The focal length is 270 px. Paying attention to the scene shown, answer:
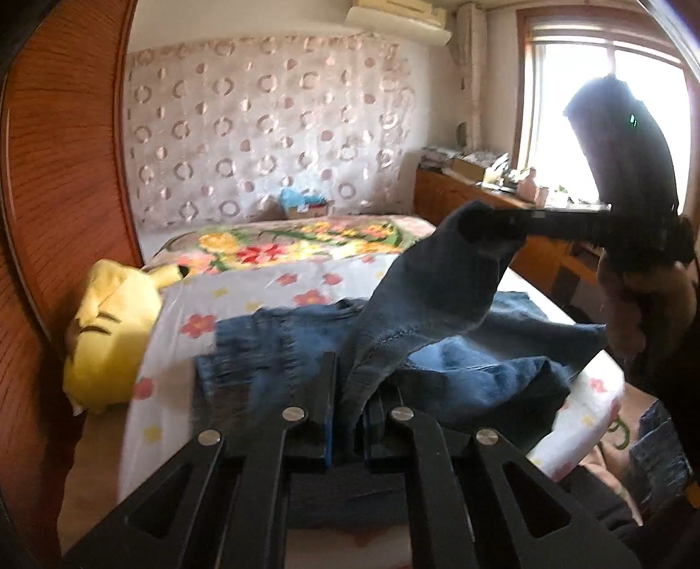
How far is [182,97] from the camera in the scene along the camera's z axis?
131.4cm

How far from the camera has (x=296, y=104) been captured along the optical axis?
5.456ft

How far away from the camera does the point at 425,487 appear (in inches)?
1.83

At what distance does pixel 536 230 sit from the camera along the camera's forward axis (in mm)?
131

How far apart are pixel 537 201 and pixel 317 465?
1911 mm

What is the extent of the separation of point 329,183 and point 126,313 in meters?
1.86

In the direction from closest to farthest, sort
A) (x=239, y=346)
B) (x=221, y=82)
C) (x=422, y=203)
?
(x=239, y=346)
(x=221, y=82)
(x=422, y=203)

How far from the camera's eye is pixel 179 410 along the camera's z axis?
221 mm

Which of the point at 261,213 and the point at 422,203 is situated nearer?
the point at 261,213

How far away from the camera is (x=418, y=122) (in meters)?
2.01

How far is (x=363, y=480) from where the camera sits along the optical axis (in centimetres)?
16.5

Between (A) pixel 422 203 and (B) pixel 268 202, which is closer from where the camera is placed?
(B) pixel 268 202

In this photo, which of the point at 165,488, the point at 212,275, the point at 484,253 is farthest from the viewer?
the point at 212,275

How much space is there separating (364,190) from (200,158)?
1.33 meters

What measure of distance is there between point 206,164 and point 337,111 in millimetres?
1040

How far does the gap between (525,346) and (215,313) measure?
44.0cm

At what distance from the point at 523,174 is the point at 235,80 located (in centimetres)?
213.7

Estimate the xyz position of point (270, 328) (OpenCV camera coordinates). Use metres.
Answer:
(-0.086, 0.047, 0.285)

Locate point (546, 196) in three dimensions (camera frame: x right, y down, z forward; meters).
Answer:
(1.242, -0.564, 1.340)

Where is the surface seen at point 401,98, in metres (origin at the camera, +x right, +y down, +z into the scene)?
(0.424, -1.521, 1.840)

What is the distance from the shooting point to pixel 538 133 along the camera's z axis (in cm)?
149.4

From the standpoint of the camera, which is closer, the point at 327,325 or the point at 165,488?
the point at 165,488

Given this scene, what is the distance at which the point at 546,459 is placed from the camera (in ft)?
0.59
